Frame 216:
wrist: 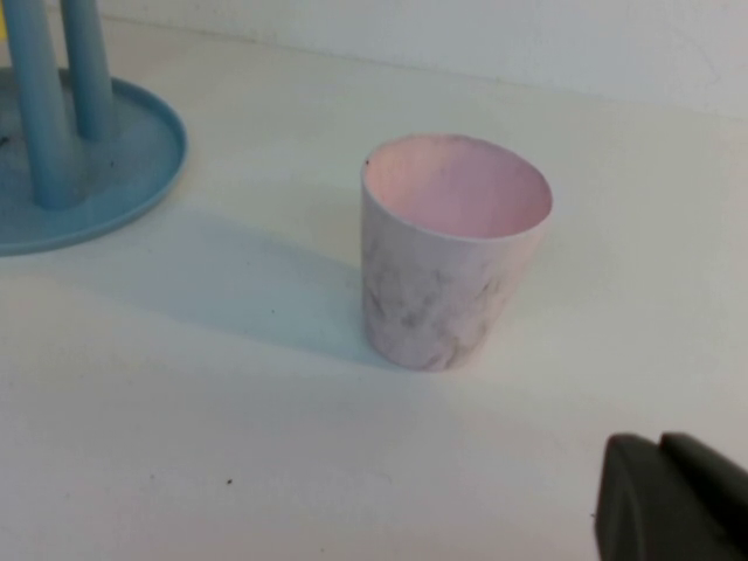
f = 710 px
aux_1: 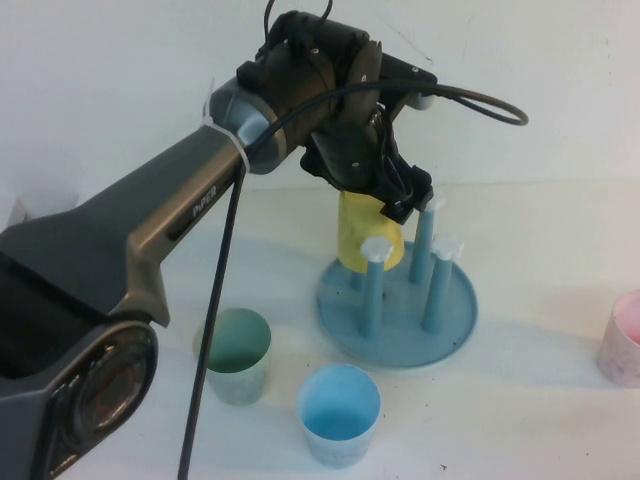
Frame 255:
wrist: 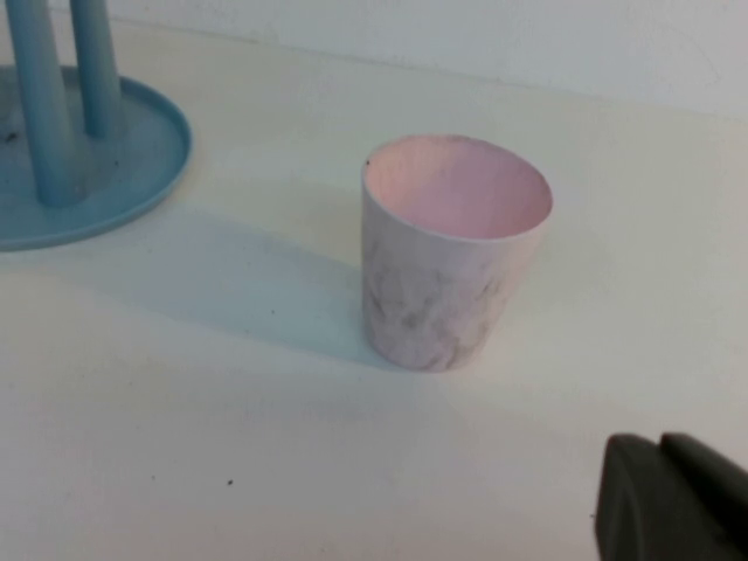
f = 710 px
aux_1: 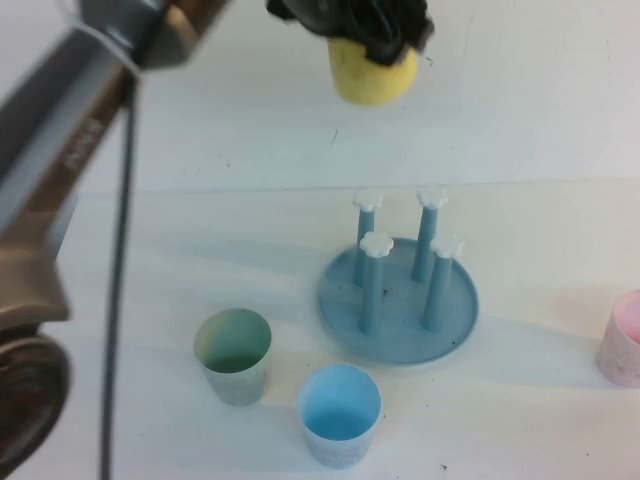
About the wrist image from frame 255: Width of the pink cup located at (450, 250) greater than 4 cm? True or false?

True

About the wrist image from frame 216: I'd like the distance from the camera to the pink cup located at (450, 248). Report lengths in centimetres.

Approx. 25.3 cm

